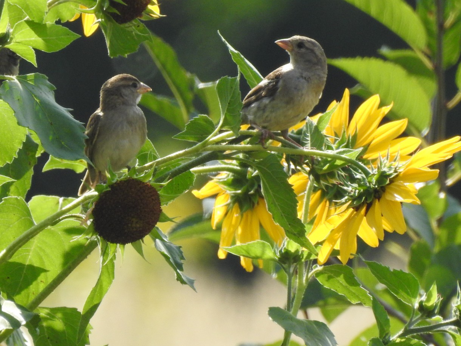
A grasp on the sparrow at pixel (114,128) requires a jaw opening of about 3.0 in.
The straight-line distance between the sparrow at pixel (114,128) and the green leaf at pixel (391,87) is 14.4 in.
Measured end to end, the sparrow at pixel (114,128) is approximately 6.5 in.
